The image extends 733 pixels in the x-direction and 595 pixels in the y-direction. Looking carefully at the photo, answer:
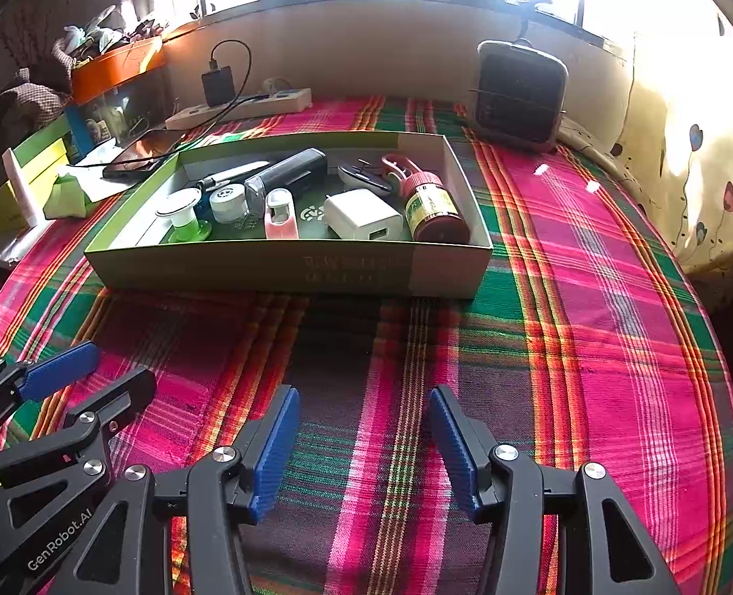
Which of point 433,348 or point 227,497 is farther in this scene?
point 433,348

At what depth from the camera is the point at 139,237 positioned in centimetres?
19.9

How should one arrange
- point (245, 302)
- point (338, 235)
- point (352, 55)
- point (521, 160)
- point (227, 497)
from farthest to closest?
1. point (352, 55)
2. point (521, 160)
3. point (338, 235)
4. point (245, 302)
5. point (227, 497)

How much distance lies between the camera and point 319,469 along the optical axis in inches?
4.15

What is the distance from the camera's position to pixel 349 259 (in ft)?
0.47

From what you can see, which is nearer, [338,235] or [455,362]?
[455,362]

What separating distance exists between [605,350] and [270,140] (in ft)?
0.95

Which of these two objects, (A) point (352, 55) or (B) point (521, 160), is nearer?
(B) point (521, 160)

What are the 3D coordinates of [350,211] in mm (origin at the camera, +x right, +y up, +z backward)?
(-9, 49, -174)

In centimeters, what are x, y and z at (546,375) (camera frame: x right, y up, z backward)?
(8.7, -3.7, -13.0)

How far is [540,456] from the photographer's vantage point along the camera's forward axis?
0.10 m

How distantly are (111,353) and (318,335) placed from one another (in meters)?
0.13

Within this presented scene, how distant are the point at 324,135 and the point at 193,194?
11.8cm

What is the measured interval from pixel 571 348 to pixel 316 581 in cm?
16.0

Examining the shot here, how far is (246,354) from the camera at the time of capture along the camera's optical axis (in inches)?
5.48

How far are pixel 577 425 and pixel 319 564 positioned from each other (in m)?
0.12

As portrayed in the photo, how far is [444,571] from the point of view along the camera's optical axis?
0.253 feet

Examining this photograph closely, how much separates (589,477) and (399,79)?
0.58 metres

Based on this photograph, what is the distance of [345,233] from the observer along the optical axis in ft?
0.58

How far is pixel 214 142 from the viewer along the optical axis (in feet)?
1.11

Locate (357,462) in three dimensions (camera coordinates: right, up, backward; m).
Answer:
(-0.003, -0.063, -0.108)

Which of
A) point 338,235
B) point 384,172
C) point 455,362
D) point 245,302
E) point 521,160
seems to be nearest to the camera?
point 455,362

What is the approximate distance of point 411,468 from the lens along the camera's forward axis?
0.11 metres
